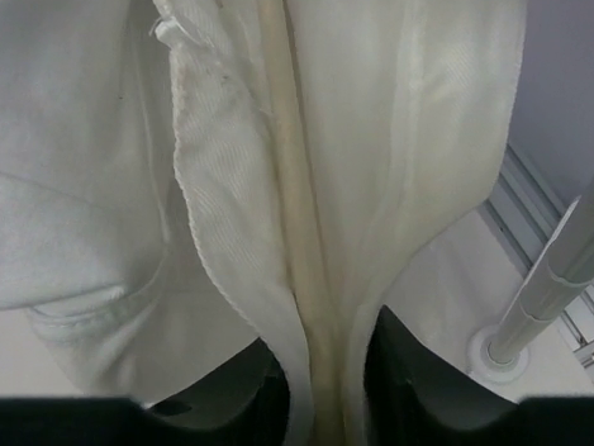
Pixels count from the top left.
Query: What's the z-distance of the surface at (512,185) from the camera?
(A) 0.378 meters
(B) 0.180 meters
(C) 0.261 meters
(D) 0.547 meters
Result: (D) 0.547 meters
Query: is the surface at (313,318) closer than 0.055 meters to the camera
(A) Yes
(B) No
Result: (B) No
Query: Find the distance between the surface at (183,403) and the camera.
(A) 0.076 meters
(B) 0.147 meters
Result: (A) 0.076 meters
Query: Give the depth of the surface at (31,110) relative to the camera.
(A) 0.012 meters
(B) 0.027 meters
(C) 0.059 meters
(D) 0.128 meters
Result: (D) 0.128 meters
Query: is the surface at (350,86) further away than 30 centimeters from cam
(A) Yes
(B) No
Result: (B) No
